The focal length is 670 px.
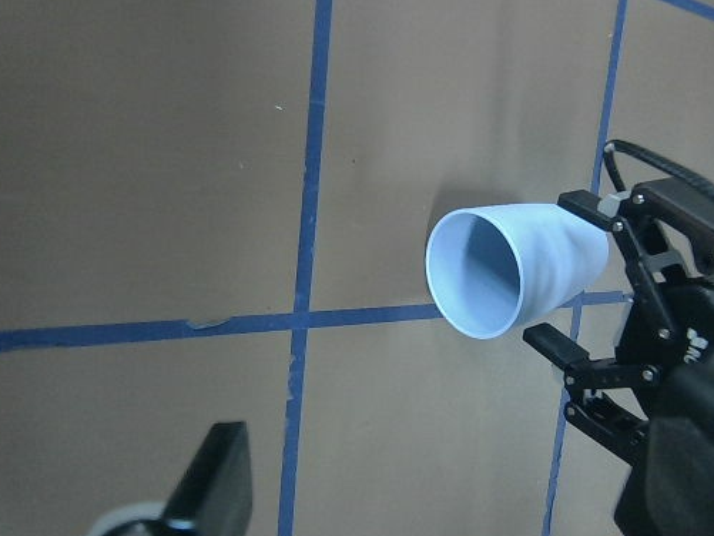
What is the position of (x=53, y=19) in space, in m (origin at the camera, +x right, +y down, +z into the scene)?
(-0.126, -0.104, 0.287)

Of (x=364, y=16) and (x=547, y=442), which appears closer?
(x=364, y=16)

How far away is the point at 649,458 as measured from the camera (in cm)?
14.1

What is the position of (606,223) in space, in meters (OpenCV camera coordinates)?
(0.123, -0.022, 0.323)

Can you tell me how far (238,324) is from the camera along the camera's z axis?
0.357 m

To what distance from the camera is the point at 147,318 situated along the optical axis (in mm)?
331

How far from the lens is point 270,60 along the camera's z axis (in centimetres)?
33.8

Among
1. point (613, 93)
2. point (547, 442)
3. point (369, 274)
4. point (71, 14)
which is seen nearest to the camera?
point (71, 14)

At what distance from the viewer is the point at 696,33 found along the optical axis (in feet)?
1.700

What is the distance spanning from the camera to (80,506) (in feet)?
1.087

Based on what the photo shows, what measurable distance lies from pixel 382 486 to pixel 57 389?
0.697ft

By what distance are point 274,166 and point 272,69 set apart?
0.048 metres

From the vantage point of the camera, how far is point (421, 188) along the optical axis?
0.404 metres

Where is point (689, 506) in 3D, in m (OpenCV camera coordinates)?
(0.061, 0.044, 0.119)

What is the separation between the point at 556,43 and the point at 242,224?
24.9cm

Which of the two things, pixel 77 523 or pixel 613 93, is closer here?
pixel 77 523

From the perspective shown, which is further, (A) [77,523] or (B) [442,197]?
(B) [442,197]

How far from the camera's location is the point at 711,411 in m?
0.249

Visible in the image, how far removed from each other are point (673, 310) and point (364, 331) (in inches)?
6.93

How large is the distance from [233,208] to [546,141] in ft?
0.752

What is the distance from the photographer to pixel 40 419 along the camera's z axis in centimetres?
31.4

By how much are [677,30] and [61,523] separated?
0.528m

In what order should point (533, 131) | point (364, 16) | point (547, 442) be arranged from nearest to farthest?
point (364, 16), point (533, 131), point (547, 442)
